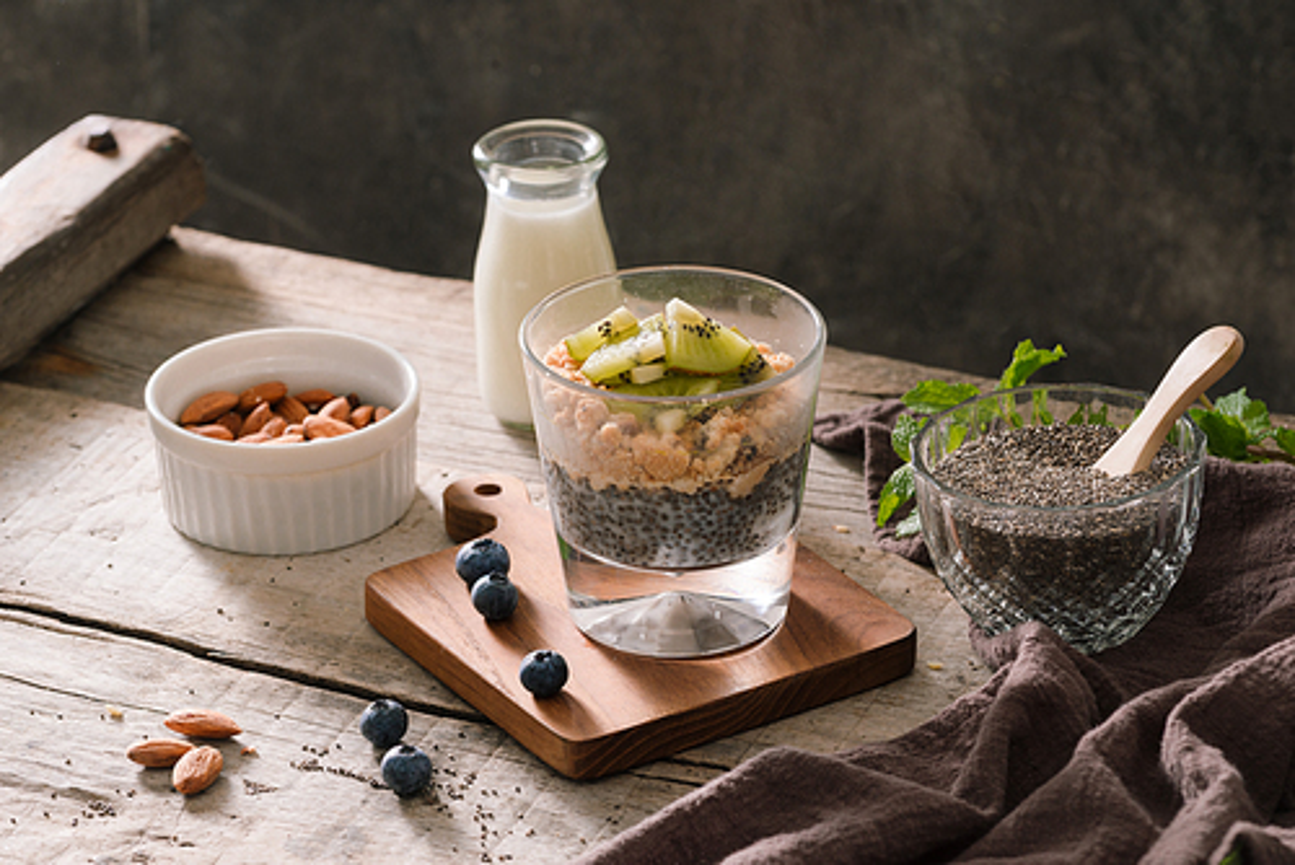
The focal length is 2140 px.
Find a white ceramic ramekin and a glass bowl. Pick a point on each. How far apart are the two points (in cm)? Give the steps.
White ceramic ramekin: pixel (286, 472), depth: about 81.1 cm
Glass bowl: pixel (1058, 539), depth: about 71.8 cm
Offset across the image: about 27.5 cm
Depth offset = 81.1 - 71.8 = 9.3 cm
Total distance = sqrt(offset across the image^2 + depth offset^2) = sqrt(27.5^2 + 9.3^2) = 29.0 cm
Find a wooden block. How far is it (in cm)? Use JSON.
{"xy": [604, 677], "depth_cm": 73.6}
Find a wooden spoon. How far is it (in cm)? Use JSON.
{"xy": [1174, 400], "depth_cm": 74.0}
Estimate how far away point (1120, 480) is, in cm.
73.4
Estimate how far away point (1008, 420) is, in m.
0.791
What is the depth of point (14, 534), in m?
0.833
